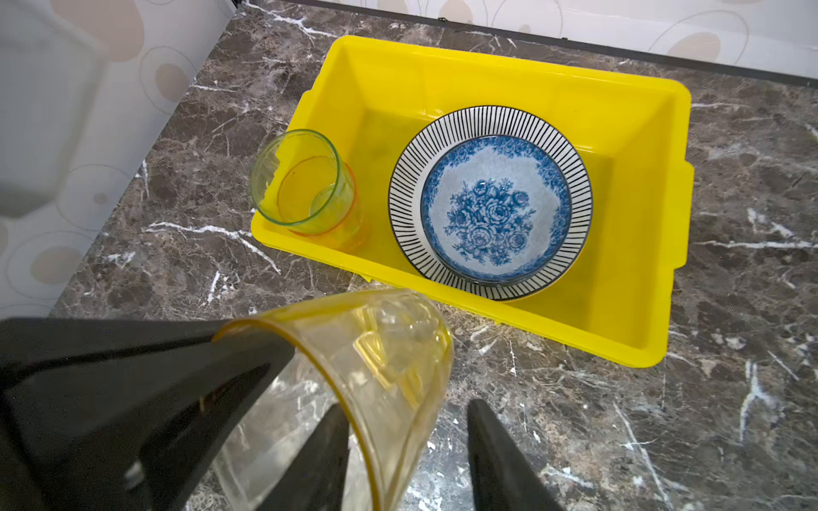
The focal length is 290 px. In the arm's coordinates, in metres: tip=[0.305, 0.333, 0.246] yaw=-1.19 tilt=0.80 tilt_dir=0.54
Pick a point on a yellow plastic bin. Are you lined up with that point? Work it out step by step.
Yellow plastic bin: at (384, 87)
Where the gripper would land if it went straight down: (440, 372)
Offset right in the image: about -0.055 m
Offset up in the image: about 0.323 m
Image right, in the arm's axes = (cos(yaw), sin(yaw)) = (cos(-1.19), sin(-1.19)) = (0.372, -0.928)
Image up, in the arm's axes = (-sin(yaw), cos(yaw)) = (0.928, 0.372)
Move = offset right * image right + offset up * image up = -0.055 * (0.372, -0.928) + 0.323 * (0.928, 0.372) = (0.279, 0.171) m
Goal = tip + move = (0.305, 0.333) + (0.279, 0.171) = (0.584, 0.504) m
Distance to move = sqrt(0.279^2 + 0.171^2) = 0.327 m
Lined up (within 0.02 m)? 0.327 >= 0.02, so no
